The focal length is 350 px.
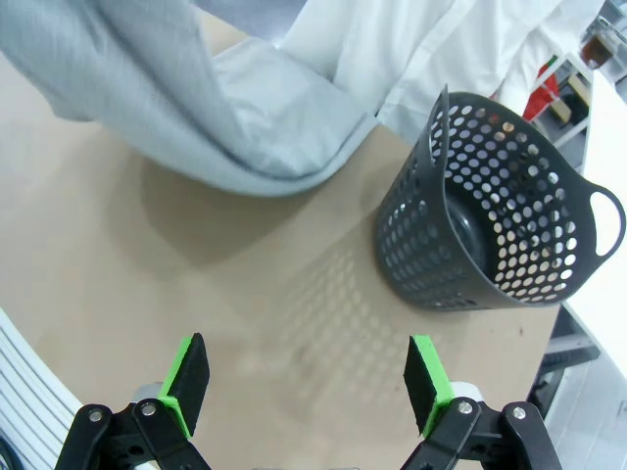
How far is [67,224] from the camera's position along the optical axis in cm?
39.1

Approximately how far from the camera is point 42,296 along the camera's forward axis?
35.6 centimetres

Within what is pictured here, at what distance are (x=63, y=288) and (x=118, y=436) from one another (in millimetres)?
380

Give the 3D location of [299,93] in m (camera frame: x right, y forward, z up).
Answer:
(-0.024, 0.537, 0.245)

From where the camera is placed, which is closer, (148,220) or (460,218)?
(148,220)

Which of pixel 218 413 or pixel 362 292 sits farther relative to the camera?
pixel 362 292

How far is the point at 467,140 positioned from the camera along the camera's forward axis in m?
0.426

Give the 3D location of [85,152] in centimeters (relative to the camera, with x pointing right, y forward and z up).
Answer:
(-32.9, 42.6, 13.4)

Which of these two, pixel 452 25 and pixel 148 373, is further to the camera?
pixel 452 25

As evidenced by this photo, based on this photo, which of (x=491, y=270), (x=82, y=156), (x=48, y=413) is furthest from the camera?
(x=491, y=270)

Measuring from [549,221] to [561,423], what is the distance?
4.698 feet

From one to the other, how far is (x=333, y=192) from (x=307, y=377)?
0.824 feet

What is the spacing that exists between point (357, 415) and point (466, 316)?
0.217 m

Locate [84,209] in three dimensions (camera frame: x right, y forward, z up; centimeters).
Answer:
(-30.5, 40.3, 4.8)

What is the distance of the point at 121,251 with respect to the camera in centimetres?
40.1

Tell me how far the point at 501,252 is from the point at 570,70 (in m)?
3.002

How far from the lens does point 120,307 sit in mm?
380

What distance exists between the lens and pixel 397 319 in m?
0.458

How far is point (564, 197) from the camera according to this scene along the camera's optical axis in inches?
14.41

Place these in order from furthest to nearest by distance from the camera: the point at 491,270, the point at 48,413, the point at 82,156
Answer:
the point at 491,270
the point at 82,156
the point at 48,413

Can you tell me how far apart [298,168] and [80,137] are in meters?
0.332

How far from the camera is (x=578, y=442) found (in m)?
1.057

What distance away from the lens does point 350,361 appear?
42.6 cm
